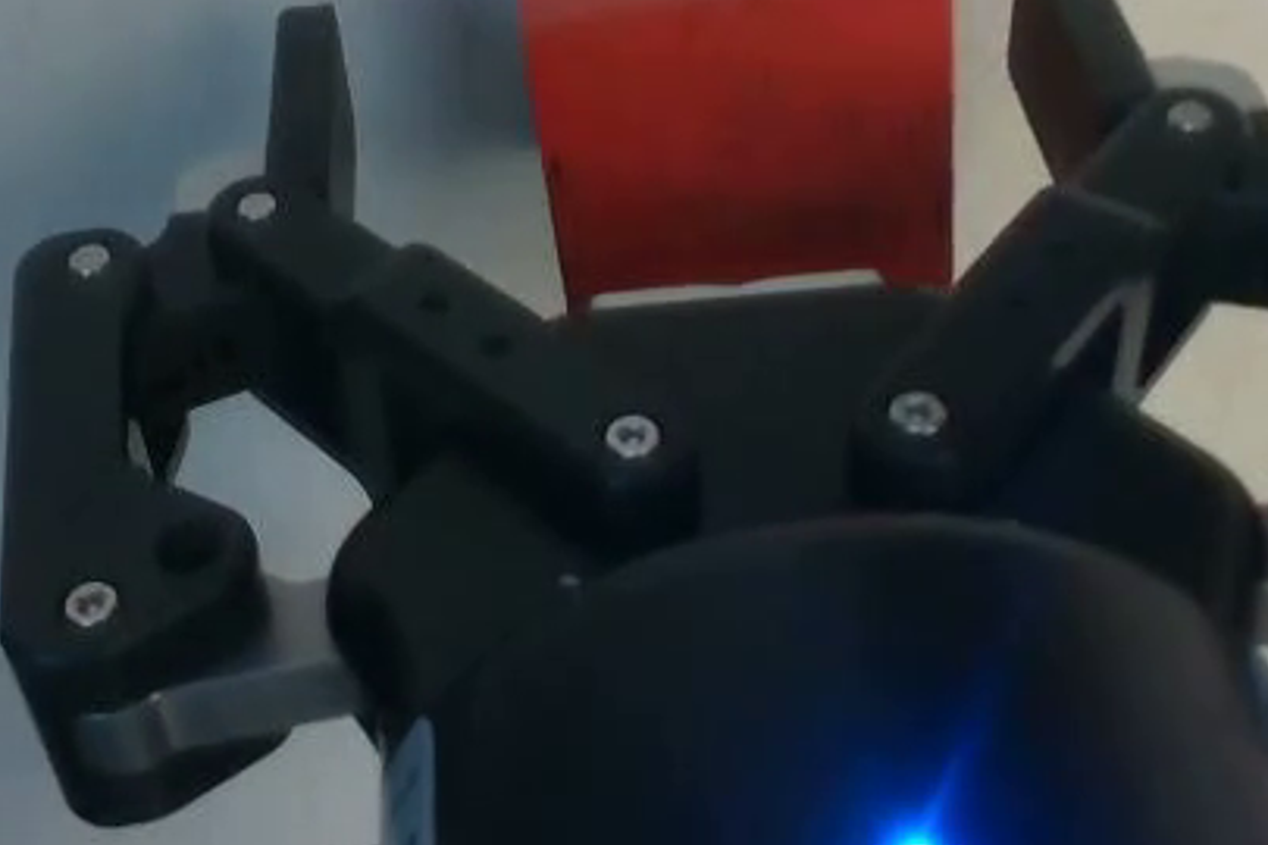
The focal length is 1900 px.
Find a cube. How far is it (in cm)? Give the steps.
Pixel: (731, 51)
Edges: (523, 83), (953, 34)
Size in the image = √((953 − 523)² + (83 − 34)²) = 433 px
Physical size ≈ 4.9 cm
Depth = focal length × physical size / size in the image = 1900 × 4.9 / 433 = 21.5 cm
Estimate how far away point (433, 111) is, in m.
0.29
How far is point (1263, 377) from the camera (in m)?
0.33
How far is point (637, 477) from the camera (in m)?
0.14
